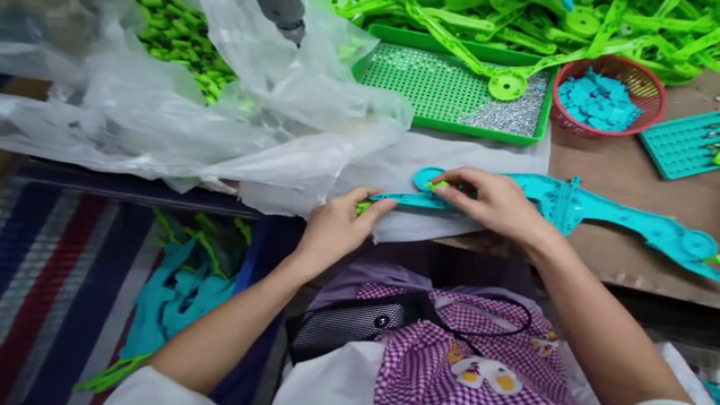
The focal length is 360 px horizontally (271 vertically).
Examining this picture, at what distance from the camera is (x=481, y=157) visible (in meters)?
0.427

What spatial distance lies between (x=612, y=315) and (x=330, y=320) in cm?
33.0

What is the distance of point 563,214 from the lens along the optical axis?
0.384m

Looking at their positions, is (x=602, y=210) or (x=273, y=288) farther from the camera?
(x=602, y=210)

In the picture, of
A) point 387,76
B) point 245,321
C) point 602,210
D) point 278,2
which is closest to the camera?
point 278,2

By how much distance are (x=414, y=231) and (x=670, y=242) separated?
29.9 cm

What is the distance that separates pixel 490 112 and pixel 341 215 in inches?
9.75

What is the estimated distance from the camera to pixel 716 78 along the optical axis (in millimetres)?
416

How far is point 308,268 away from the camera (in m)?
0.355

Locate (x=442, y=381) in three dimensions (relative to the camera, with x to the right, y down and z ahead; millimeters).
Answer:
(64, 182, 272)

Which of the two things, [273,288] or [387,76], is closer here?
[273,288]

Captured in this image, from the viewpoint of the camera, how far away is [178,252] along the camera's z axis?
107.5cm

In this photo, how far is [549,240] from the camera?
1.035ft

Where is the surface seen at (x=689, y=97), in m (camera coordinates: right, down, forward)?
(0.439, -0.188, 0.417)

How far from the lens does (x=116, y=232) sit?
4.035 ft

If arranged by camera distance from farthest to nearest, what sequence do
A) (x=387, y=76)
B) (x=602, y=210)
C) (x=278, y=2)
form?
1. (x=387, y=76)
2. (x=602, y=210)
3. (x=278, y=2)

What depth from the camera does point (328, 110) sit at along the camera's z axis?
33.9 cm

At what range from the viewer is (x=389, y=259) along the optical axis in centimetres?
51.2

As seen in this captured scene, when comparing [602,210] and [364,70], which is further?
[364,70]

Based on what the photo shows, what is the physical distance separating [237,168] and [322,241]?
11.8cm

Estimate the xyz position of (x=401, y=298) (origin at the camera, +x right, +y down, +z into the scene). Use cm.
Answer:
(5.9, 17.5, 49.3)

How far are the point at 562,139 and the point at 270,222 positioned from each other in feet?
1.789

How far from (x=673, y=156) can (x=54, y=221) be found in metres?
1.303
